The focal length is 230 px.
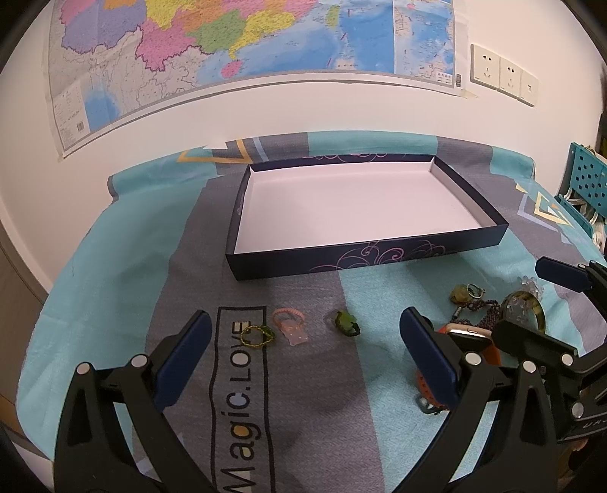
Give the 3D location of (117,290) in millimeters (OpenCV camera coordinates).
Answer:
(-204, 50, 189)

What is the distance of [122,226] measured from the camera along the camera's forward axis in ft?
0.919

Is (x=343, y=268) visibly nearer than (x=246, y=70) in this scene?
Yes

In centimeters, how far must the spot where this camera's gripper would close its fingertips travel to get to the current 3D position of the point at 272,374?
5.6

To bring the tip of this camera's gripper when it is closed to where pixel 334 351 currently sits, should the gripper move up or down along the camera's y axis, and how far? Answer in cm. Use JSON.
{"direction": "down", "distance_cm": 3.9}

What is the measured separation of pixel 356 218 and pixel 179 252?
198mm

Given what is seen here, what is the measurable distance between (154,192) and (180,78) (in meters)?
0.214

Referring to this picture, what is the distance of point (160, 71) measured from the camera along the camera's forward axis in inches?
10.40

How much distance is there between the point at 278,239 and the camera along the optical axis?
0.231 metres

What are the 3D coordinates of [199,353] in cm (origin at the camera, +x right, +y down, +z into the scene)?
(-4.8, 4.9, 8.9)

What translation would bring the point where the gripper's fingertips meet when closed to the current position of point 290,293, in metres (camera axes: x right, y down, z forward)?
(-0.011, 0.005, 0.056)

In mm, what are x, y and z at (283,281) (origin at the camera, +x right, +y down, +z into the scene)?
(-18, 31, 196)

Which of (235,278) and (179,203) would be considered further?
(179,203)

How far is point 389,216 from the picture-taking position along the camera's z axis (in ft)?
0.825

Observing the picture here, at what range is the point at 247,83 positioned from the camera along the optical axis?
311mm

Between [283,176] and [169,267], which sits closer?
[169,267]

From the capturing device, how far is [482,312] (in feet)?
0.499

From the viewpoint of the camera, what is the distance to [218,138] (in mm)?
368

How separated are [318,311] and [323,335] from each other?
0.020m

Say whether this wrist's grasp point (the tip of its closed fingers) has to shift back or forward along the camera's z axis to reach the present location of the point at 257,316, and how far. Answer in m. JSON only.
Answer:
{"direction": "forward", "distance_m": 0.041}

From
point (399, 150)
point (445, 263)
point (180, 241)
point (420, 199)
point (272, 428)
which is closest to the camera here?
point (272, 428)

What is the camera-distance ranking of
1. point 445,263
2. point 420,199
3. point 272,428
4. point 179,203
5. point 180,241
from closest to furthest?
point 272,428
point 445,263
point 180,241
point 420,199
point 179,203

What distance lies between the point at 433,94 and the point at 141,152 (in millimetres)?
583

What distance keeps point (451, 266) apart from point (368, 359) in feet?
0.412

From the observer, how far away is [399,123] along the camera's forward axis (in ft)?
1.198

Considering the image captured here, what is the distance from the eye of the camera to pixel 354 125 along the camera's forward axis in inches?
14.52

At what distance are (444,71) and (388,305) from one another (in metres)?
0.439
